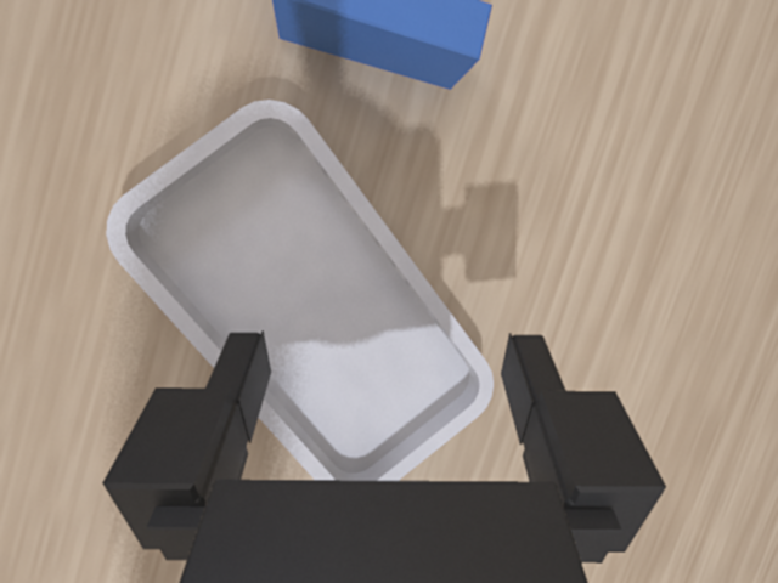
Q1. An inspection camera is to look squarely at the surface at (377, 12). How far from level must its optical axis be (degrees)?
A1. 90

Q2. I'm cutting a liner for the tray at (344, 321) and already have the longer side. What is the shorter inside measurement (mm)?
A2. 79

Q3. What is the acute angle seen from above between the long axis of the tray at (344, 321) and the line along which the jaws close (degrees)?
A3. 53

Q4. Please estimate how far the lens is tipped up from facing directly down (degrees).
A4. 12

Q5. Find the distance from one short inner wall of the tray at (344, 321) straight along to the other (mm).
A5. 152

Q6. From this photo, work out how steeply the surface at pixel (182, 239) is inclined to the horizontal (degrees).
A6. 0

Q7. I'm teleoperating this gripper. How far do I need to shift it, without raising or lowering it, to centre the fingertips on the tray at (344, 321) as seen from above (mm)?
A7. 27

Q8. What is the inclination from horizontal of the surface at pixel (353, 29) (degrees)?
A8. 90

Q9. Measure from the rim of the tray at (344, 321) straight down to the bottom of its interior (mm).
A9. 14

